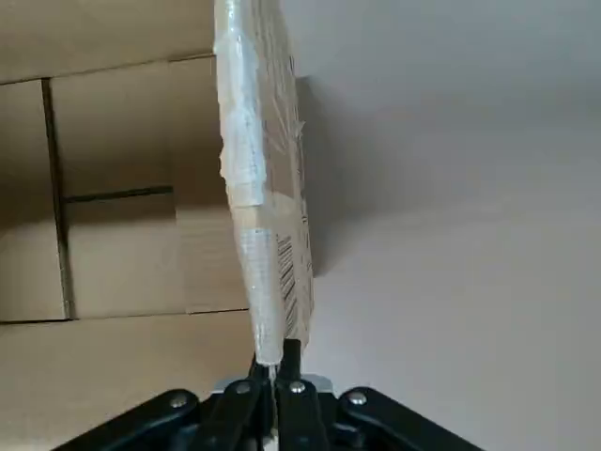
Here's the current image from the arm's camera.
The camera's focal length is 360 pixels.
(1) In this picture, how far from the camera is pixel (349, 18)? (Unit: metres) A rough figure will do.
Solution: 0.34
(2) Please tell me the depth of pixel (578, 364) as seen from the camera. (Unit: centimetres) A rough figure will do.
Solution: 33
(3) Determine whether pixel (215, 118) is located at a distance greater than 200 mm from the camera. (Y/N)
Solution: Y
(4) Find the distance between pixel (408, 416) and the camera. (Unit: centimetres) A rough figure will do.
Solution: 9
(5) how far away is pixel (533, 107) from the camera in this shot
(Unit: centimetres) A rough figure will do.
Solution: 32
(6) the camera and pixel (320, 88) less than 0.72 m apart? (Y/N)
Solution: Y
